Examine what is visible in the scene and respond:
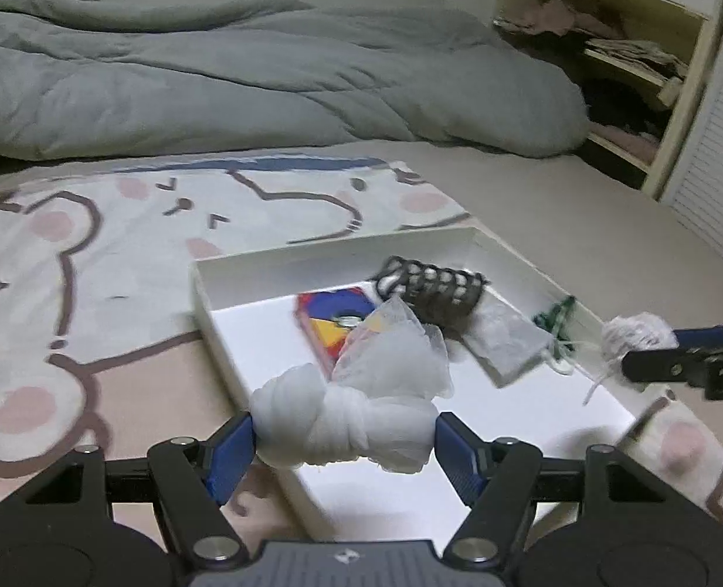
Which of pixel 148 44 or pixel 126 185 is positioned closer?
pixel 126 185

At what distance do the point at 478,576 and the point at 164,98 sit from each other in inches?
28.34

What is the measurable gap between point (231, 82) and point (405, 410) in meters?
0.694

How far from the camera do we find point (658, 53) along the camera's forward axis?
0.955m

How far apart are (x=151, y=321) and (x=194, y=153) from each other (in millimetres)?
417

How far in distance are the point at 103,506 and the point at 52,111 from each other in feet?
2.190

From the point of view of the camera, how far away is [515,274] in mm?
447

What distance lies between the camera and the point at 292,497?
8.19 inches

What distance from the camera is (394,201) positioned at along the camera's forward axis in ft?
1.932

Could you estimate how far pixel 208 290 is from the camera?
0.329 metres

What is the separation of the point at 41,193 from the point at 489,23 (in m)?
1.604

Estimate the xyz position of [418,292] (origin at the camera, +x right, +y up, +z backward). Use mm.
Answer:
(46, 1, -351)

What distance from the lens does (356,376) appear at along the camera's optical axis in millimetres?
150

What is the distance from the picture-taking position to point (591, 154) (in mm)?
1211

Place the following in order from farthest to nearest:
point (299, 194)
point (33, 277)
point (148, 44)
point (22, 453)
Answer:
1. point (148, 44)
2. point (299, 194)
3. point (33, 277)
4. point (22, 453)

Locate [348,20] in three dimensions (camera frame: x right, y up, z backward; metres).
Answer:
(-0.028, 0.700, -0.965)

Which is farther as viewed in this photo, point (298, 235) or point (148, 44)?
point (148, 44)

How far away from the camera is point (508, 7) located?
1345 mm

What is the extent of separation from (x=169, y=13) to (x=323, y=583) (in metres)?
1.033

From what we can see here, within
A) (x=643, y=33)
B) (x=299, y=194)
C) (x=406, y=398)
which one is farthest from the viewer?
(x=643, y=33)

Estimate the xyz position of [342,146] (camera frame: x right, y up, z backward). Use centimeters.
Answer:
(-3.3, 26.7, -76.5)

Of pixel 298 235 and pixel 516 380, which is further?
pixel 298 235

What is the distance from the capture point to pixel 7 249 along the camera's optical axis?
326 millimetres
